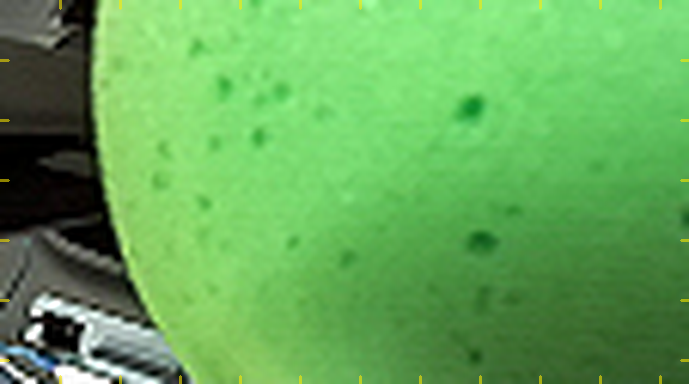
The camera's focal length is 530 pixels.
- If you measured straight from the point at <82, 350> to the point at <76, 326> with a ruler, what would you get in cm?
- Approximately 2.0 cm
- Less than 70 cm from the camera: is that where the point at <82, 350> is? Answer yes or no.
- Yes
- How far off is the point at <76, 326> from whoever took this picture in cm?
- Approximately 41.3 cm
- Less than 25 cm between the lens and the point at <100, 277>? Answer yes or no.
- No
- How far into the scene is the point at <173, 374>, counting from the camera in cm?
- Approximately 39.1 cm
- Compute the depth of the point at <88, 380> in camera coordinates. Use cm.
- Approximately 38.4 cm
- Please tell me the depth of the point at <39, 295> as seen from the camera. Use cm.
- Approximately 41.7 cm
